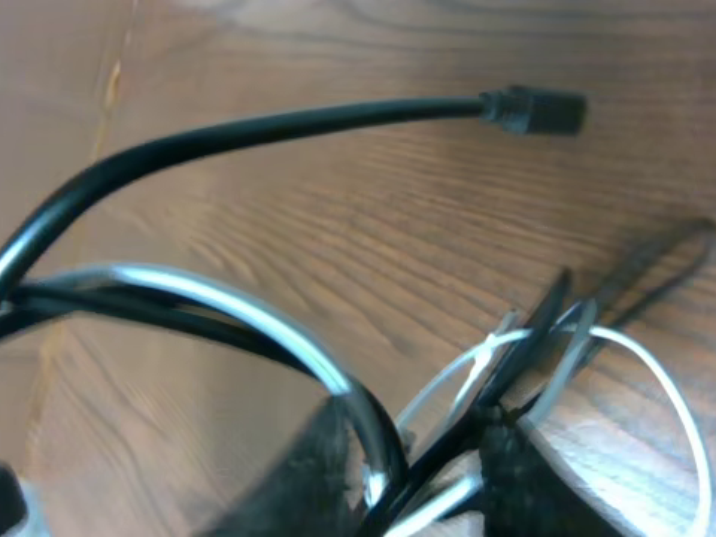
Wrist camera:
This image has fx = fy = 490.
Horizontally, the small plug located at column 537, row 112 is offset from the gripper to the right.
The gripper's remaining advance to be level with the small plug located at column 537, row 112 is 0.199 m.
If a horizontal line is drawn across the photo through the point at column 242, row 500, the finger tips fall above it.
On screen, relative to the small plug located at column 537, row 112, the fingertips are lower.
